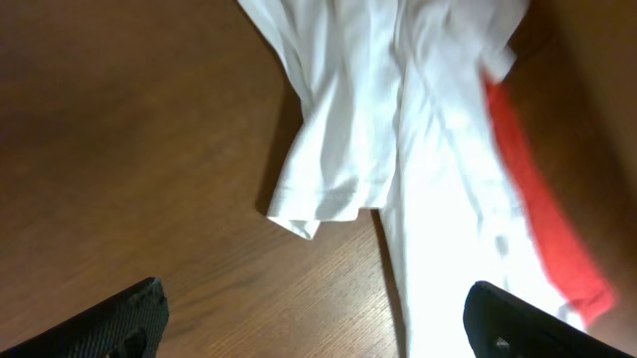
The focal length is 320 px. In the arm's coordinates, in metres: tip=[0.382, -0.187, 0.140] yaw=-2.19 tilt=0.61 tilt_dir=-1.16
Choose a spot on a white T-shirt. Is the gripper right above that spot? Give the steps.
White T-shirt: at (385, 59)
Where the gripper would land: (248, 242)
Error right in the image ≈ 0.097 m
Error up in the image ≈ 0.139 m
Image right, in the arm's axes = (cos(yaw), sin(yaw)) = (cos(-2.19), sin(-2.19)) = (-0.580, -0.814)
Image up, in the arm's axes = (-sin(yaw), cos(yaw)) = (0.814, -0.580)
Move = error right × image right + error up × image up = 0.097 × (-0.580, -0.814) + 0.139 × (0.814, -0.580) = (0.057, -0.160) m
Target = tip + move = (0.382, -0.187) + (0.057, -0.160) = (0.439, -0.347) m
Length of the move = √(0.057² + (-0.160)²) = 0.170 m
Lined up (within 0.02 m)? 0.170 ≥ 0.02, so no
